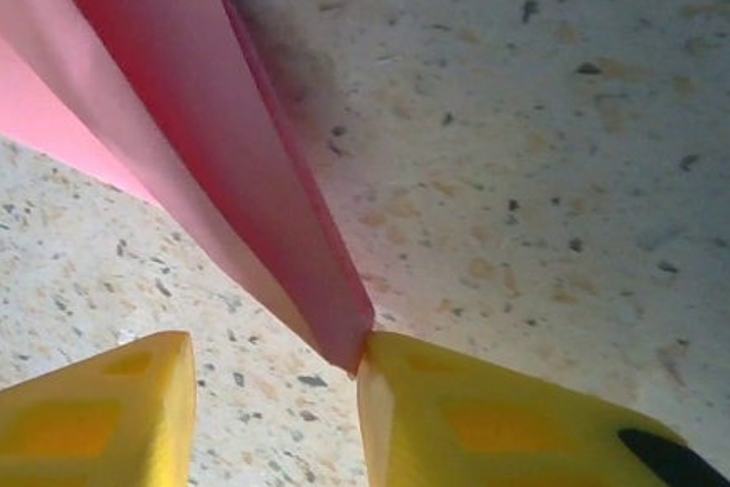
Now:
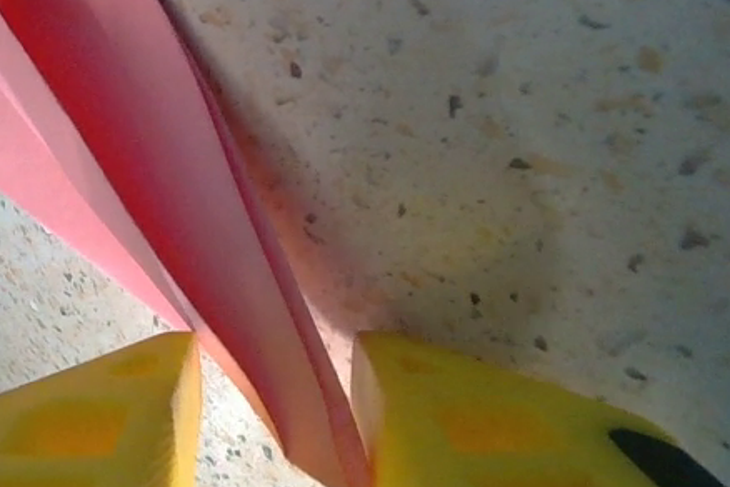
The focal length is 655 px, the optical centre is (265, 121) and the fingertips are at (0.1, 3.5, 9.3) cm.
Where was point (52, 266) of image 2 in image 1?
out of view
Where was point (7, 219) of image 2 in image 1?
out of view
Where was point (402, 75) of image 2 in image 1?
out of view
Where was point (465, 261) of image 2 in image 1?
[510, 167]
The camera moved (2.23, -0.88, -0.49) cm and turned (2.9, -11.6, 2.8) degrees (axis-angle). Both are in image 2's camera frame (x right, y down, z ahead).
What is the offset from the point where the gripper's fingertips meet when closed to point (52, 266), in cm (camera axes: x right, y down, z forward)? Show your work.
In image 1: out of view, so can't triangulate
Estimated depth ≈ 16.7 cm
Right of the camera = (x - centre x) × depth / focal length = (52 - 265) × 16.7 / 655 = -5.4 cm
Down from the camera = (y - centre y) × depth / focal length = (266 - 121) × 16.7 / 655 = 3.7 cm
Offset = (right, down, depth) - fingertips = (-5.4, 3.7, 16.7) - (0.1, 3.5, 9.3) = (-5.5, 0.2, 7.4) cm
Is that point where the fingertips would close? no
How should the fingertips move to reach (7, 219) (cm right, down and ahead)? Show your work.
In image 1: out of view, so can't triangulate
Estimated depth ≈ 17.7 cm
Right of the camera = (x - centre x) × depth / focal length = (7 - 265) × 17.7 / 655 = -7.0 cm
Down from the camera = (y - centre y) × depth / focal length = (219 - 121) × 17.7 / 655 = 2.6 cm
Offset = (right, down, depth) - fingertips = (-7.0, 2.6, 17.7) - (0.1, 3.5, 9.3) = (-7.1, -0.9, 8.4) cm
Is that point where the fingertips would close? no
